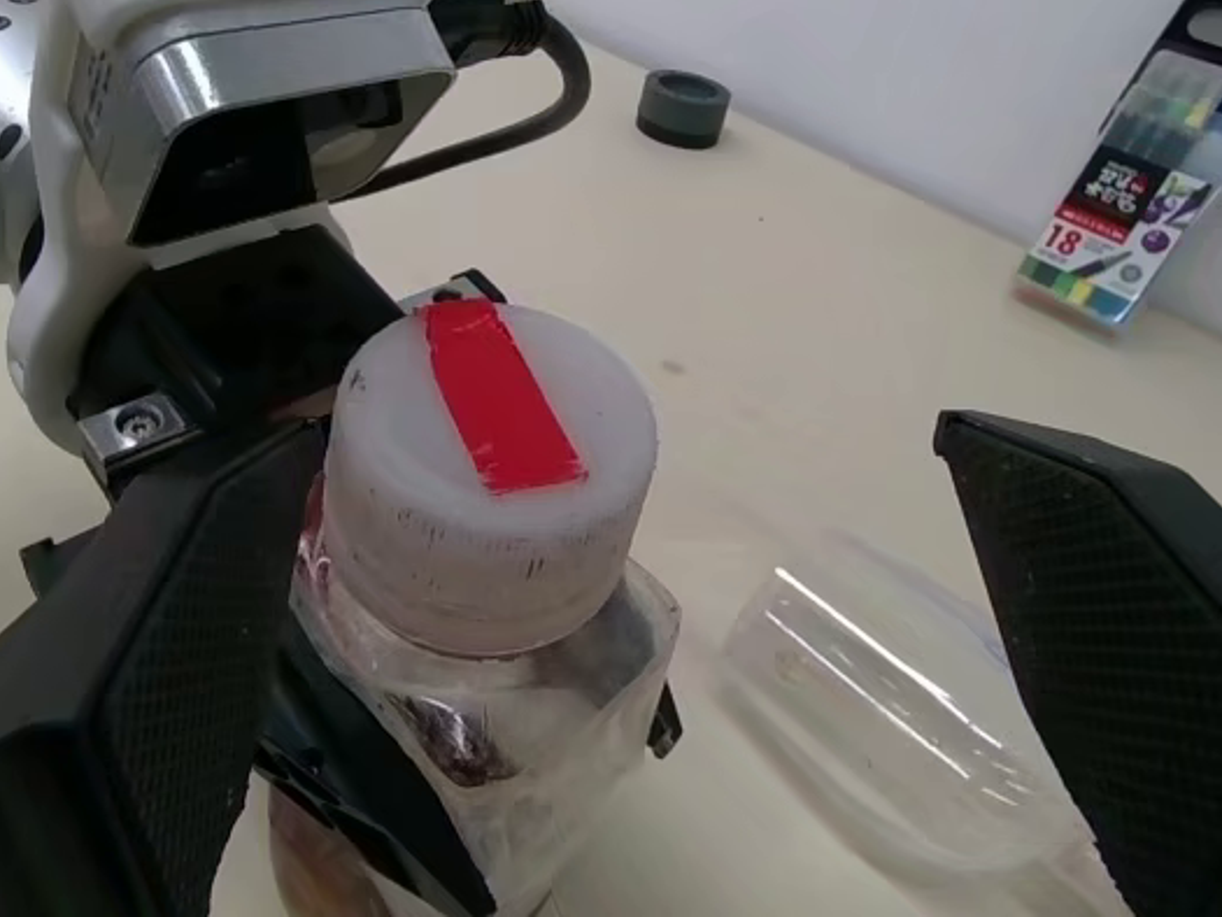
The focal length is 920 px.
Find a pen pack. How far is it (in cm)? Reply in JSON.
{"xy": [1148, 150], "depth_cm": 53.3}
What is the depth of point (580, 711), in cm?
11.8
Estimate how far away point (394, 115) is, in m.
0.131
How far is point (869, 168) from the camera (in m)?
0.699
